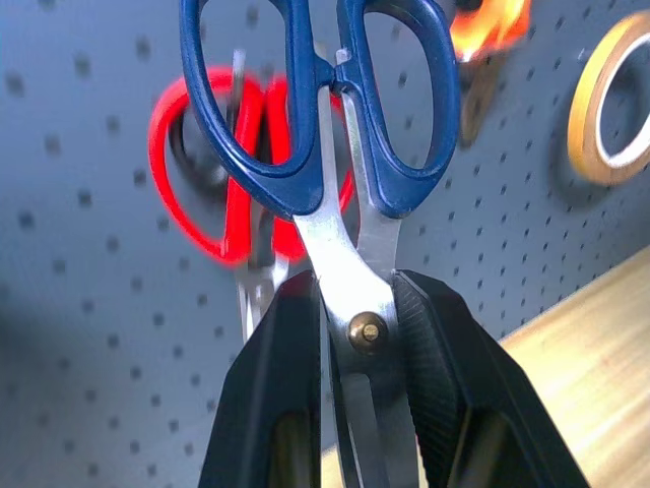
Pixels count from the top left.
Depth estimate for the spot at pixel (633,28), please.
0.235m
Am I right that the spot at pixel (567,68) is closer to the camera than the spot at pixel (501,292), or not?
Yep
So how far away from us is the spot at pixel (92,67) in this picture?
0.150m
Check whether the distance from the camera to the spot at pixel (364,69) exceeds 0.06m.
Yep
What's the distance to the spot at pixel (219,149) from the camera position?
0.085m
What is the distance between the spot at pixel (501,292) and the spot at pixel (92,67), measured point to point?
0.308m
